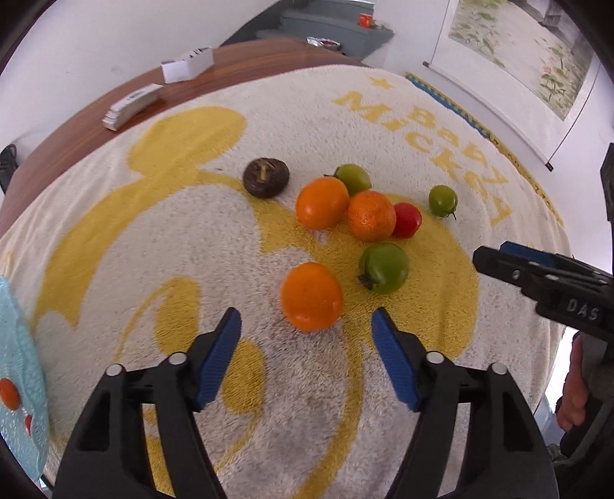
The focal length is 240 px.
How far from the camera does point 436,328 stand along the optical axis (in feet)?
0.492

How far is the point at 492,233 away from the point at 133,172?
0.404 meters

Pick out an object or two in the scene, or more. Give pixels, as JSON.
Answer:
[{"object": "hanging scroll painting", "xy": [525, 50]}]

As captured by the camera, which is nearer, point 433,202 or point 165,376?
point 165,376

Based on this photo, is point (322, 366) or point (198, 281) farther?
point (198, 281)

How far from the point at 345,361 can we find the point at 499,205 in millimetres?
276

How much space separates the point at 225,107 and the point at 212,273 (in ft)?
0.781

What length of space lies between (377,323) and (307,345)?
0.176ft

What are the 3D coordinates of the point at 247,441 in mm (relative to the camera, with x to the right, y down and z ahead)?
(-35, 116, 108)

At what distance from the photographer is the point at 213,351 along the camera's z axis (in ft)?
0.257

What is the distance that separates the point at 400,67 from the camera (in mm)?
944

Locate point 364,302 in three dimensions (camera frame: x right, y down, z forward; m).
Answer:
(0.041, 0.035, 0.158)

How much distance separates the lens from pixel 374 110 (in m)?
0.286

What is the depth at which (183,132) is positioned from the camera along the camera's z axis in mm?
235

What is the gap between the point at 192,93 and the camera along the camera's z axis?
298mm

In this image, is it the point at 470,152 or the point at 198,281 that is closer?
the point at 198,281

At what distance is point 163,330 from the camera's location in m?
0.136

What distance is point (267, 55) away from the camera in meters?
0.409
